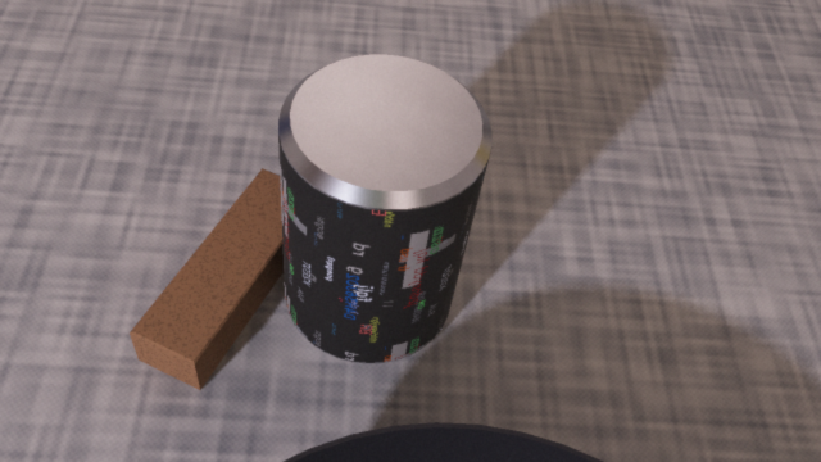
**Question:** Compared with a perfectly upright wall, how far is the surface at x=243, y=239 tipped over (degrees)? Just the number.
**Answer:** 90

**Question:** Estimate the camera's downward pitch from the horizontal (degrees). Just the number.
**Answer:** 52

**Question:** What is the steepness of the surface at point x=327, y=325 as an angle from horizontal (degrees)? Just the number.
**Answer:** 90

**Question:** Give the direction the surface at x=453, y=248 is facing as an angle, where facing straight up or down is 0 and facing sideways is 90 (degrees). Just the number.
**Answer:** 90

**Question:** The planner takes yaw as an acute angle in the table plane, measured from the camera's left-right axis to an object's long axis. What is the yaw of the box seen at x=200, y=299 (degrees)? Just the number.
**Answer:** 65

